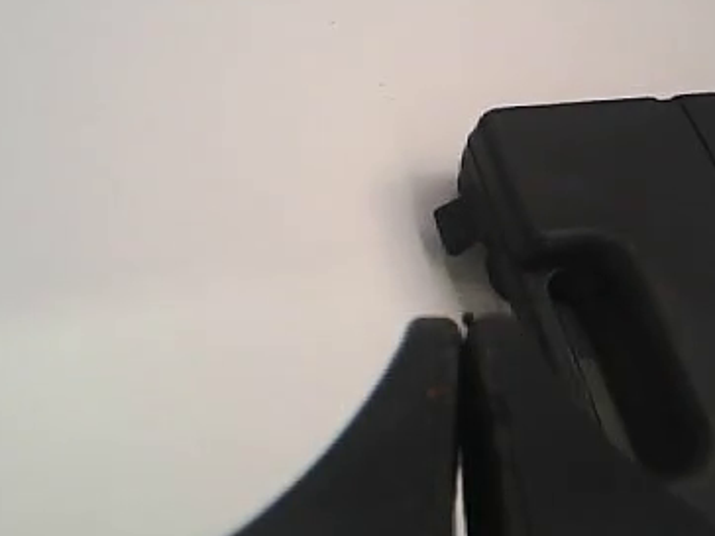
Point <556, 126> closer than point <382, 440>? Return JSON.
Answer:
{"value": false}
Check if point <405, 187> is closer to camera than point <631, 240>. Return JSON.
Answer:
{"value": false}
What's the camera's distance to point <277, 254>, in cm? Return JSON.
Answer:
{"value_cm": 45.9}
Less than 20 cm from the camera: is that where point <195, 287> is? Return JSON.
Answer:
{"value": false}
What's the spatial distance between point <405, 187> and point <631, 240>, in cm? Return JSON.
Answer:
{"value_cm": 12.3}
What is the true 3D distance from point <277, 254> to point <382, 440>, in cm? Return JSON.
Answer:
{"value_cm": 37.4}
